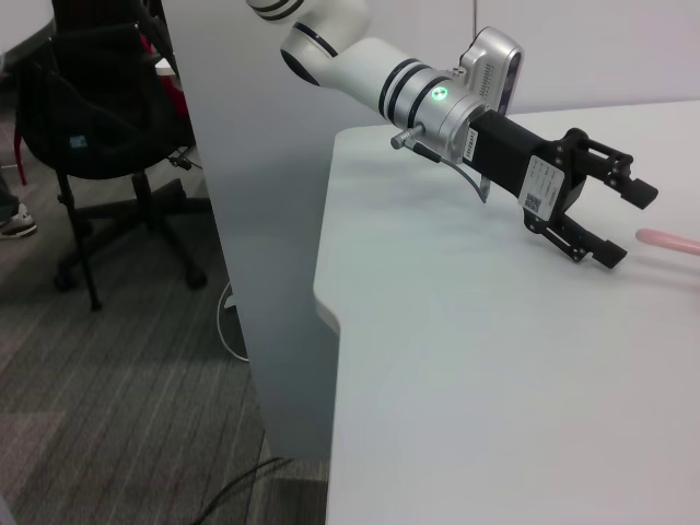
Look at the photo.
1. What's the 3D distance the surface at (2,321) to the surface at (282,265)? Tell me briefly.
approx 1.238 meters
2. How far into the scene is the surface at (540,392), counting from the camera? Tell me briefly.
Roughly 0.404 meters from the viewpoint.
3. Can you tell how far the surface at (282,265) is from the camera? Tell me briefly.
I'd say 1.034 meters.
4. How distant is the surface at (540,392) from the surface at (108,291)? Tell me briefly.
I get 1.778 meters.
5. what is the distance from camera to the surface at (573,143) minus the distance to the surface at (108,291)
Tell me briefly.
I'd say -1.501 meters.
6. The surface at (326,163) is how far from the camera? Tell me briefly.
Roughly 0.921 meters.
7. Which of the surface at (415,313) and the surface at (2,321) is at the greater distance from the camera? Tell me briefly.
The more distant is the surface at (2,321).
